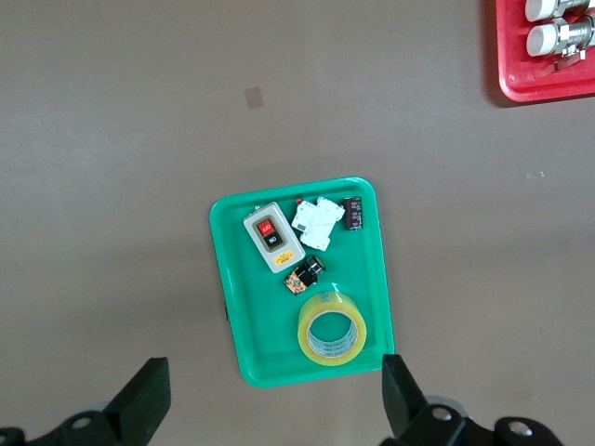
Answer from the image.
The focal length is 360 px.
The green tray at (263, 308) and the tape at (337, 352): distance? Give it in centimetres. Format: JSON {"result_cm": 14.3}
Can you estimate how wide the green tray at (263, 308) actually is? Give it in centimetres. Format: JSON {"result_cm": 26.3}
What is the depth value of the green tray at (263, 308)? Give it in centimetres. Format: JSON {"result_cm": 61.6}
